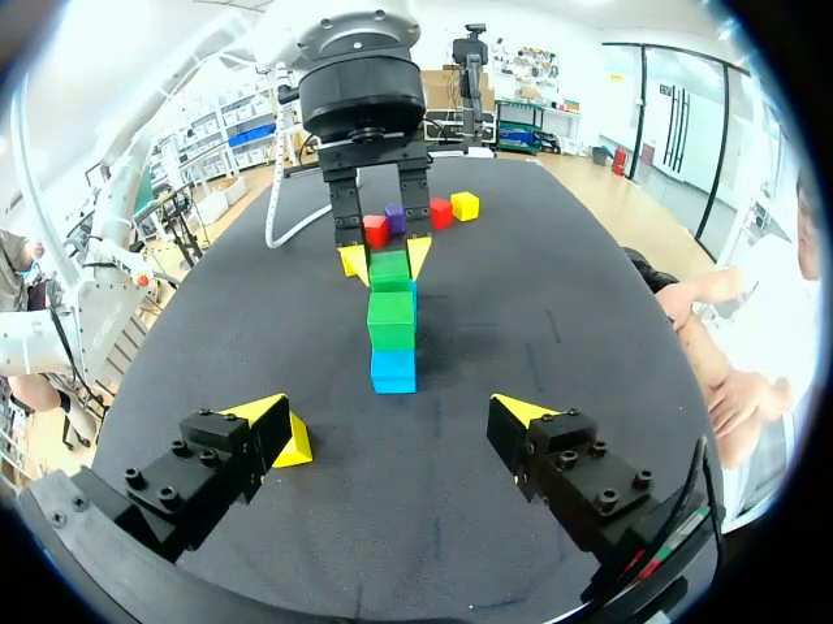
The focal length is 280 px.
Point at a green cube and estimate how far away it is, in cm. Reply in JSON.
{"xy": [392, 325], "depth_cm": 17.5}
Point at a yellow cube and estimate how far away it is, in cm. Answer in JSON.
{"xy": [466, 202], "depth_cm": 35.4}
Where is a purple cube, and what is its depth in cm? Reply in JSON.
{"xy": [395, 213], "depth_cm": 33.9}
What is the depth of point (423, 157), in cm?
17.0
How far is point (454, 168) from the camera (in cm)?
53.7
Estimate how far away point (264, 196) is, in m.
0.529
